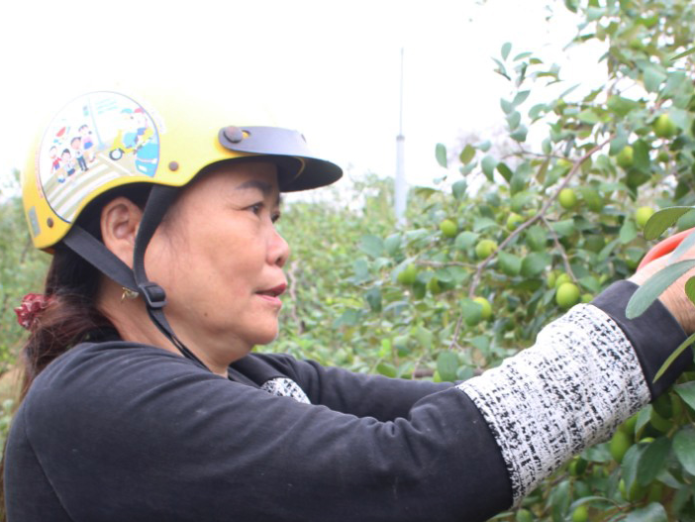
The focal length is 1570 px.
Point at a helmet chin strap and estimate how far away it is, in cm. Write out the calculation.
Pixel: (139, 269)
Endpoints: (148, 193), (206, 368)
Apparent size = √((206 - 148)² + (368 - 193)²) = 184 px
Real size ≈ 17.6 cm
Distance from the camera = focal length · real size / apparent size = 1570 · 17.6 / 184 = 150.2 cm
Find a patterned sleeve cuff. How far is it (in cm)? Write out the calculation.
Pixel: (560, 392)
Endpoints: (500, 451), (682, 334)
Apparent size = √((682 - 500)² + (451 - 334)²) = 216 px
Real size ≈ 18.6 cm
Distance from the camera = focal length · real size / apparent size = 1570 · 18.6 / 216 = 135.2 cm
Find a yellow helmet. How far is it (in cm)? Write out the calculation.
Pixel: (146, 153)
Endpoints: (26, 167), (302, 137)
Apparent size = √((302 - 26)² + (167 - 137)²) = 278 px
Real size ≈ 27.0 cm
Distance from the camera = focal length · real size / apparent size = 1570 · 27.0 / 278 = 152.5 cm
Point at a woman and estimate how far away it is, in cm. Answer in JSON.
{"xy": [252, 492], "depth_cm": 131.2}
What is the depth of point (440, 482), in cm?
132.0
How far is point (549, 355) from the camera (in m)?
1.364
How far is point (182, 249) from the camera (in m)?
1.495
